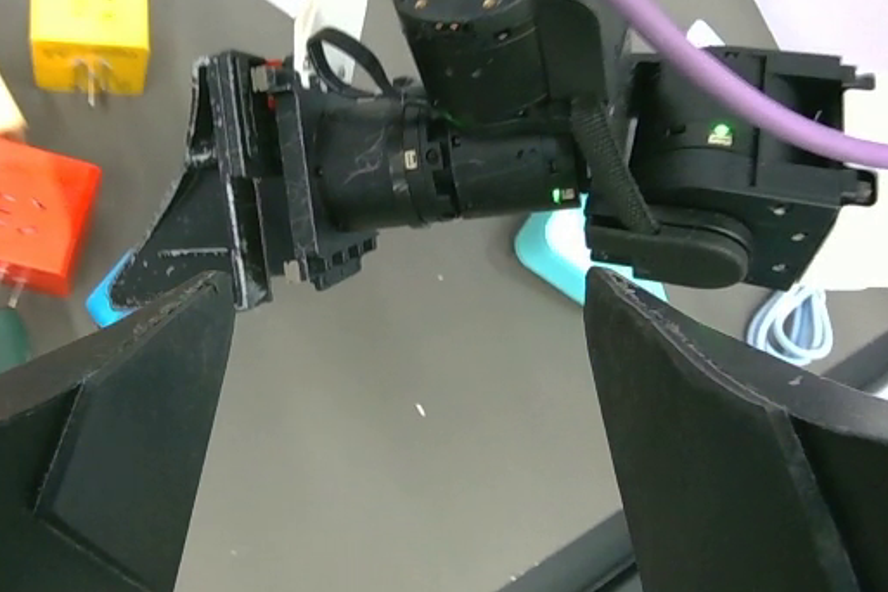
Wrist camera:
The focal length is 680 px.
If the gripper shifted slightly left, as seen from its camera, would its distance to the red cube socket become larger or smaller?

smaller

Which of the gripper's sides, right or left, faces the red cube socket from the wrist camera's view?

left

If I push the yellow plug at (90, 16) from its left side, will it move away from the centre or toward the centre of the photo?

toward the centre

If a pointer moved straight across the picture from left to right, would it pass the yellow plug before the pale blue-white power strip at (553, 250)?

yes

